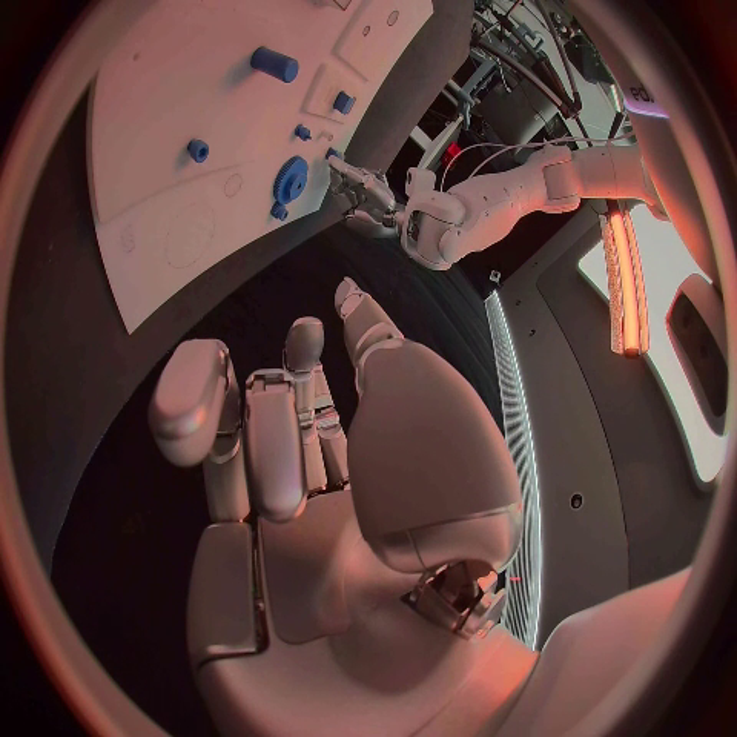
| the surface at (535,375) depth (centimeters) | 143.3 |
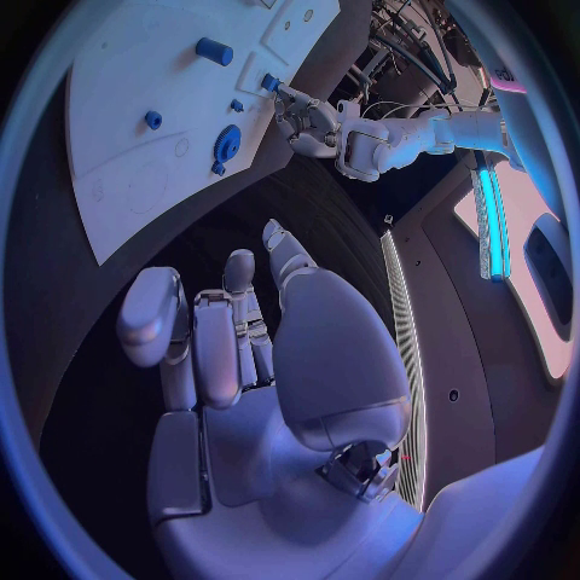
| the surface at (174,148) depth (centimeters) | 14.7 |
